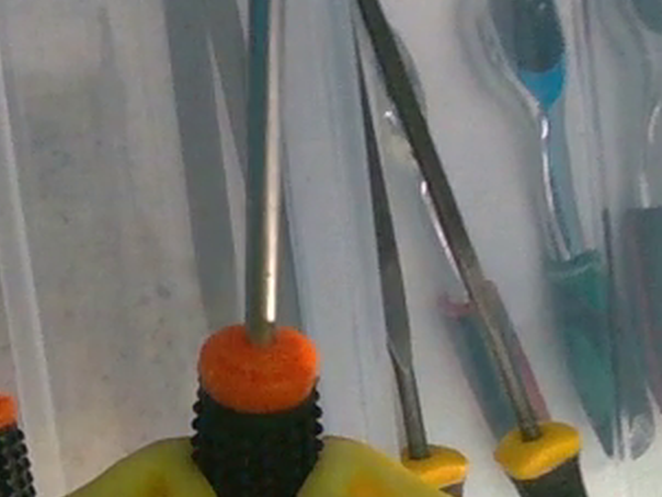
Prompt: Under 4 inches from the camera, the spot at <82, 355>? Answer in JSON.
Response: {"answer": false}

Prompt: Measure the straight-line distance from the spot at <82, 355> to the spot at <641, 123>. [inches] No need to be exact. Answer in JSON.
Response: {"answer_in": 7}

Prompt: How much extra distance from the camera does the spot at <660, 476> have compared with the spot at <29, 36> in inches? No need to be exact. Answer in JSON.
Response: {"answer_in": 3}

Prompt: What's the distance from my viewpoint to the spot at <641, 123> in inches? No need to be exact. Answer in JSON.
Response: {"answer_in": 11}

Prompt: Could you estimate how far the spot at <492, 235> is from the camera in inches? No need to be exact. Answer in JSON.
Response: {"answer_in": 10}

Prompt: I'd like the distance from the camera to the spot at <38, 25>. [inches] No need to be exact. Answer in JSON.
Response: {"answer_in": 8}

Prompt: Quick check: how far is the spot at <38, 25> from the spot at <551, 382> in inches? No need to be exact. Answer in JSON.
Response: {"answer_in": 7}

